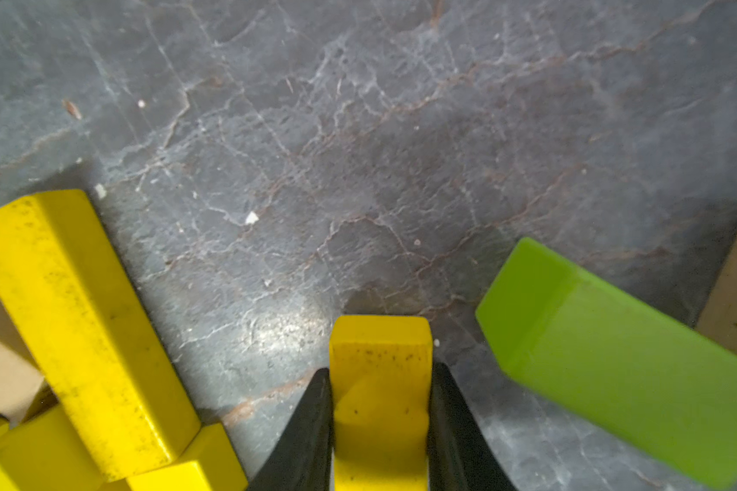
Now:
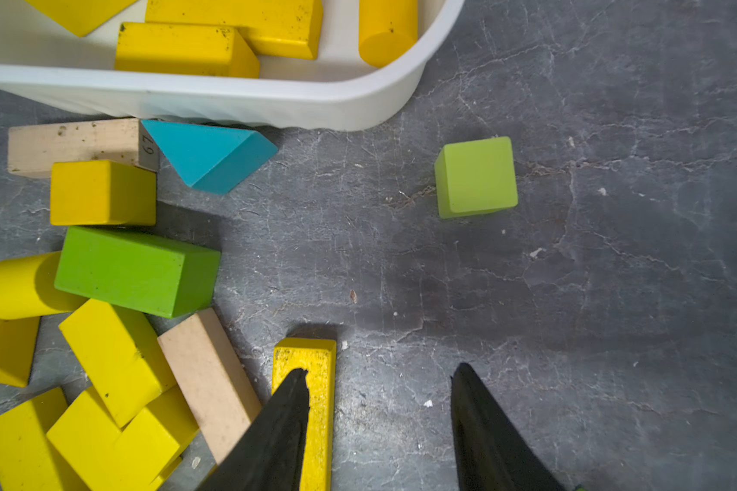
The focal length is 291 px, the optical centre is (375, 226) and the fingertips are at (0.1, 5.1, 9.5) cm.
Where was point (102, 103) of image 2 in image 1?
out of view
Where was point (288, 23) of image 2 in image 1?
out of view
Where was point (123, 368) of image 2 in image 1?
out of view
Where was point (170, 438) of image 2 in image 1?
out of view
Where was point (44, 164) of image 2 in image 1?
out of view
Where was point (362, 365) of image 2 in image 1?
[137, 208]
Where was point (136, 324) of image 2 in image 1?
out of view
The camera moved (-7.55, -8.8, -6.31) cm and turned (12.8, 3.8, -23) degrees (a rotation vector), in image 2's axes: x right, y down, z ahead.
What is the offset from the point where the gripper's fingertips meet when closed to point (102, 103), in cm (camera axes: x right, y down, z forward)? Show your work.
In image 1: out of view, so can't triangulate
Estimated depth ≈ 13.2 cm
Right of the camera ≈ -12.5 cm
Down from the camera ≈ -5.2 cm
Offset = (right, down, depth) - fingertips = (-12.5, -5.2, 13.2) - (0.1, 5.1, 9.5) = (-12.6, -10.3, 3.7) cm
Between the fingers? no
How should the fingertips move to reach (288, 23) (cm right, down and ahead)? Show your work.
In image 1: out of view, so can't triangulate
Estimated depth ≈ 15.0 cm
Right of the camera ≈ -4.5 cm
Down from the camera ≈ -9.7 cm
Offset = (right, down, depth) - fingertips = (-4.5, -9.7, 15.0) - (0.1, 5.1, 9.5) = (-4.6, -14.8, 5.5) cm
Between the fingers? no
